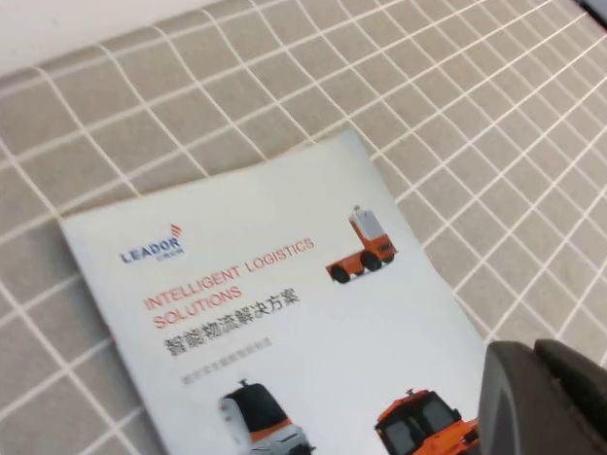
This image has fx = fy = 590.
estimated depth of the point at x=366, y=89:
0.53 metres
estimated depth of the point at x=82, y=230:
0.34 metres
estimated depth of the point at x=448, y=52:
0.62 metres
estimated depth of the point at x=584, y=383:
0.09 metres
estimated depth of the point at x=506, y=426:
0.09 metres
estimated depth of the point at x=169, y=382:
0.32 metres
